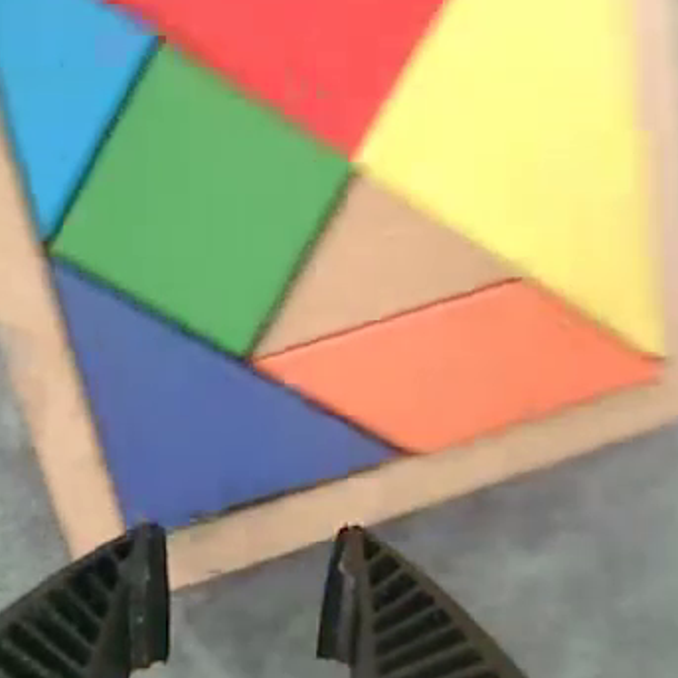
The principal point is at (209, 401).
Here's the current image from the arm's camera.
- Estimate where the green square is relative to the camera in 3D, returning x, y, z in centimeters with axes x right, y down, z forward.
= [-0.1, -3.3, 14.4]
